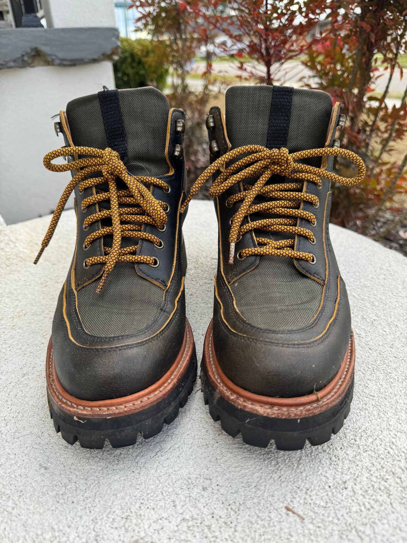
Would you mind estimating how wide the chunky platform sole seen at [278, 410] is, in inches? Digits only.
4.1
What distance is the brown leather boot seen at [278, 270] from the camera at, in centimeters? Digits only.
49.3
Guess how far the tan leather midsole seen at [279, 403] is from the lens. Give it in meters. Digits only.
0.420
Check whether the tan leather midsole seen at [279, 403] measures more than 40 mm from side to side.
yes
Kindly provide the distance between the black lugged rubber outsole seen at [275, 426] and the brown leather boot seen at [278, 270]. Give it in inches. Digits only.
5.2
